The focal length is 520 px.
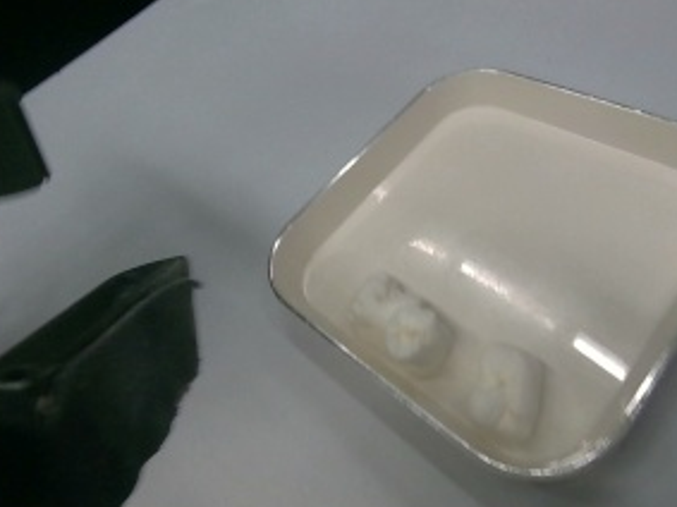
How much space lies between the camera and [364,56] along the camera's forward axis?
318 millimetres

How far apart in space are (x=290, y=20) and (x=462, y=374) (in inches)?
11.54

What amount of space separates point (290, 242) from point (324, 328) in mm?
48

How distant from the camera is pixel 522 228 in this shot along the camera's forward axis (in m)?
0.21

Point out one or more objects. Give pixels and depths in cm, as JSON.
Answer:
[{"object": "tray", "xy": [558, 94], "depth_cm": 22.3}]

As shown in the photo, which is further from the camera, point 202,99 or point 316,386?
point 202,99

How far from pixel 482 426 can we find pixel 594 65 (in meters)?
0.19

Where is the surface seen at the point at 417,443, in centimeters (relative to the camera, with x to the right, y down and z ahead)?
(2.8, 6.6, 17.8)

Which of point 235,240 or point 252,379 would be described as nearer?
point 252,379

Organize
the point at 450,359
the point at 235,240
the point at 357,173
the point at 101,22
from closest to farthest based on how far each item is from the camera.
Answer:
the point at 450,359 < the point at 357,173 < the point at 235,240 < the point at 101,22

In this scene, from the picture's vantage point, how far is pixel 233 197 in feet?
0.93

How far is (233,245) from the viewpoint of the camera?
0.866 ft

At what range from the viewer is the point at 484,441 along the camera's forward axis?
0.16 metres

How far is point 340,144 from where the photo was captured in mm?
279

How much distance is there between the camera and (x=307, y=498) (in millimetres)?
181

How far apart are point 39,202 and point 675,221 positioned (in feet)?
1.16

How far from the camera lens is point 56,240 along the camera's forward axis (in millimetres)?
316

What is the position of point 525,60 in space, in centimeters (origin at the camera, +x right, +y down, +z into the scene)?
(10.0, -10.3, 26.8)
